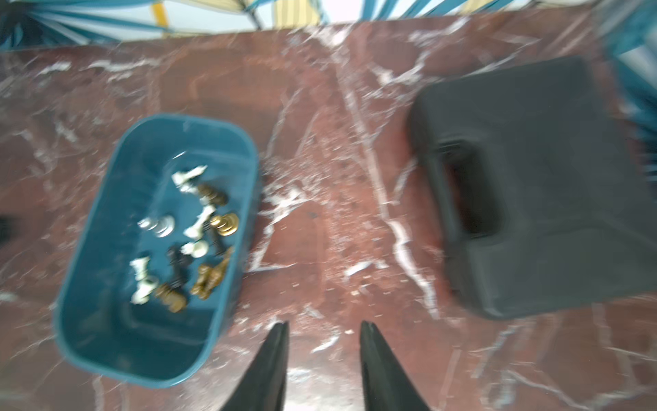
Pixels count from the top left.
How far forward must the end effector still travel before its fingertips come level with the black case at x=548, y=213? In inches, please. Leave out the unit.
5.0
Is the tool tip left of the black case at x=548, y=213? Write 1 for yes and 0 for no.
1
